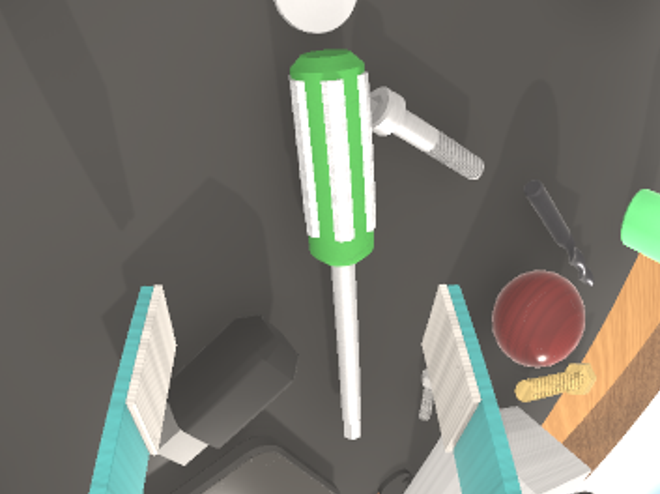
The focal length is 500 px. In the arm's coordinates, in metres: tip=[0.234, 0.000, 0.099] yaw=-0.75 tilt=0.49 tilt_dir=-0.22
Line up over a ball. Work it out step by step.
Ball: at (539, 319)
Where the gripper would land: (254, 263)
Error right in the image ≈ 0.100 m
Error up in the image ≈ -0.034 m
Image right, in the arm's axes = (cos(yaw), sin(yaw)) = (cos(-0.75), sin(-0.75)) = (0.732, -0.682)
Image up, in the arm's axes = (-sin(yaw), cos(yaw)) = (0.682, 0.732)
Move = error right × image right + error up × image up = 0.100 × (0.732, -0.682) + (-0.034) × (0.682, 0.732) = (0.050, -0.093) m
Goal = tip + move = (0.234, 0.000) + (0.050, -0.093) = (0.284, -0.093) m
Distance to move = √(0.050² + (-0.093)²) = 0.106 m
Lined up before moving (within 0.02 m)? 0.106 ≥ 0.02, so no
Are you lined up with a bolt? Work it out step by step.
Bolt: at (419, 133)
Where the gripper would land: (254, 263)
Error right in the image ≈ 0.047 m
Error up in the image ≈ 0.035 m
Image right, in the arm's axes = (cos(yaw), sin(yaw)) = (cos(-0.75), sin(-0.75)) = (0.732, -0.682)
Image up, in the arm's axes = (-sin(yaw), cos(yaw)) = (0.682, 0.732)
Move = error right × image right + error up × image up = 0.047 × (0.732, -0.682) + 0.035 × (0.682, 0.732) = (0.058, -0.006) m
Goal = tip + move = (0.234, 0.000) + (0.058, -0.006) = (0.292, -0.006) m
Distance to move = √(0.058² + (-0.006)²) = 0.058 m
Lined up (within 0.02 m)? 0.058 ≥ 0.02, so no
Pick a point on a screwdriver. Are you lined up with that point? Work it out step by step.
Screwdriver: at (337, 191)
Where the gripper would land: (254, 263)
Error right in the image ≈ 0.016 m
Error up in the image ≈ 0.026 m
Image right, in the arm's axes = (cos(yaw), sin(yaw)) = (cos(-0.75), sin(-0.75)) = (0.732, -0.682)
Image up, in the arm's axes = (-sin(yaw), cos(yaw)) = (0.682, 0.732)
Move = error right × image right + error up × image up = 0.016 × (0.732, -0.682) + 0.026 × (0.682, 0.732) = (0.029, 0.008) m
Goal = tip + move = (0.234, 0.000) + (0.029, 0.008) = (0.263, 0.008) m
Distance to move = √(0.029² + 0.008²) = 0.030 m
Lined up (within 0.02 m)? 0.030 ≥ 0.02, so no
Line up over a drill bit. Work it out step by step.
Drill bit: at (558, 227)
Where the gripper would land: (254, 263)
Error right in the image ≈ 0.131 m
Error up in the image ≈ -0.012 m (as if seen from straight overhead; perspective puts the point's pixel above the landing spot)
Image right, in the arm's axes = (cos(yaw), sin(yaw)) = (cos(-0.75), sin(-0.75)) = (0.732, -0.682)
Image up, in the arm's axes = (-sin(yaw), cos(yaw)) = (0.682, 0.732)
Move = error right × image right + error up × image up = 0.131 × (0.732, -0.682) + (-0.012) × (0.682, 0.732) = (0.088, -0.098) m
Goal = tip + move = (0.234, 0.000) + (0.088, -0.098) = (0.322, -0.098) m
Distance to move = √(0.088² + (-0.098)²) = 0.132 m
Lined up before moving (within 0.02 m)? 0.132 ≥ 0.02, so no
